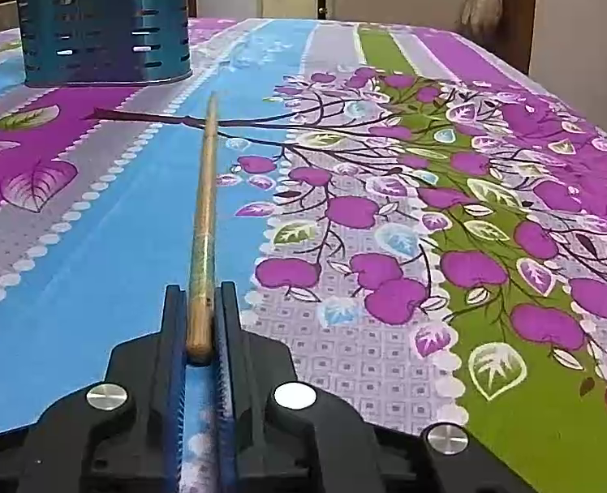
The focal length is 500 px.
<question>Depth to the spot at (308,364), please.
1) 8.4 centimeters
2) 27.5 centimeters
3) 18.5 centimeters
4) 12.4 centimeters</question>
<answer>4) 12.4 centimeters</answer>
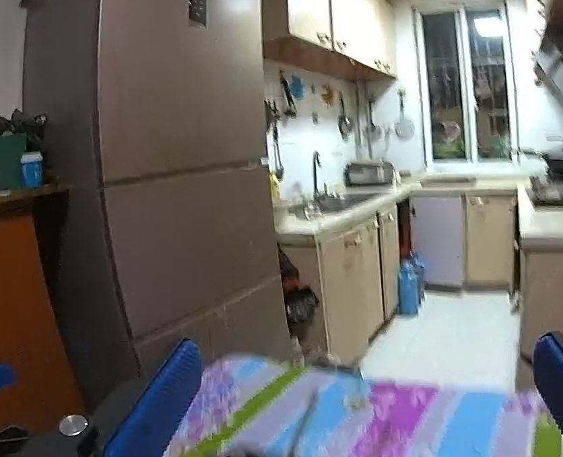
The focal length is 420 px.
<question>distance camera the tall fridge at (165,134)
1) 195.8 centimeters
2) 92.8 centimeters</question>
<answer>2) 92.8 centimeters</answer>
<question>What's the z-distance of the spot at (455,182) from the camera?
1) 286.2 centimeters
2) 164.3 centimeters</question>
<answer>1) 286.2 centimeters</answer>
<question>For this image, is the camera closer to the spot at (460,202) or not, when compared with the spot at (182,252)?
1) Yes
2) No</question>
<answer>2) No</answer>
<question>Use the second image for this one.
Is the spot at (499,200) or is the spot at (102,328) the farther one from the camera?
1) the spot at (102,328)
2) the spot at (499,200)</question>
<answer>2) the spot at (499,200)</answer>
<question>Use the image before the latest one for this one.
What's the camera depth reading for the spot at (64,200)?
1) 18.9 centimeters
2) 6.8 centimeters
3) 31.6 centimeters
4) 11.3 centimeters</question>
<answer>1) 18.9 centimeters</answer>
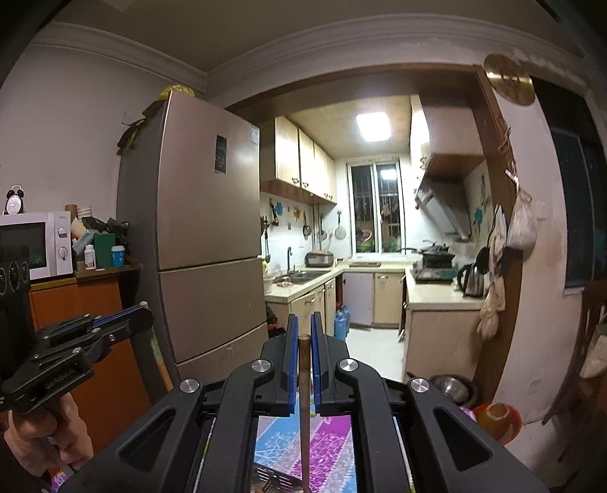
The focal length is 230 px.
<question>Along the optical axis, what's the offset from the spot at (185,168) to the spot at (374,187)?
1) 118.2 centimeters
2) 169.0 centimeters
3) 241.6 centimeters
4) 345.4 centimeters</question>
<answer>3) 241.6 centimeters</answer>
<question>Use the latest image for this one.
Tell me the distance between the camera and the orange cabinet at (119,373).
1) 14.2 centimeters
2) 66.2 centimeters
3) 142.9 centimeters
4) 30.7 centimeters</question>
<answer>2) 66.2 centimeters</answer>
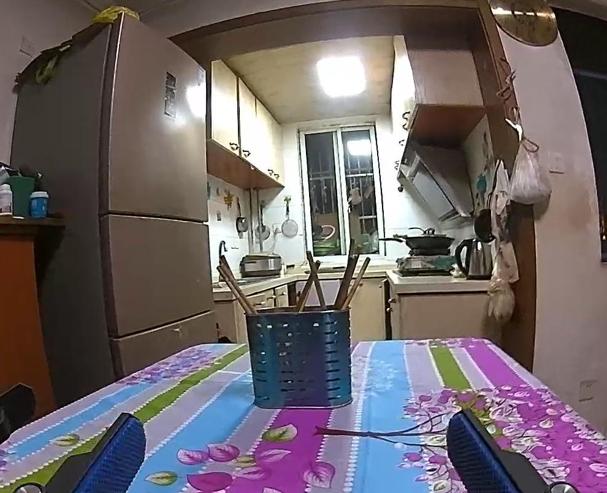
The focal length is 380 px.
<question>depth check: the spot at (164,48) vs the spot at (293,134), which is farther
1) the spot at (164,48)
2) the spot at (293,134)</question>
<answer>2) the spot at (293,134)</answer>
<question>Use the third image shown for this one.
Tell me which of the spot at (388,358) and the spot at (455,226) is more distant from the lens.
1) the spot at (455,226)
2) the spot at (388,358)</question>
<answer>2) the spot at (388,358)</answer>
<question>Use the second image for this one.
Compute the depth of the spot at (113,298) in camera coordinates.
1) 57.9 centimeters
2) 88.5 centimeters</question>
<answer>2) 88.5 centimeters</answer>
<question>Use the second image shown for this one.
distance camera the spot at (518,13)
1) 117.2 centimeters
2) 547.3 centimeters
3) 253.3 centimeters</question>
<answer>3) 253.3 centimeters</answer>
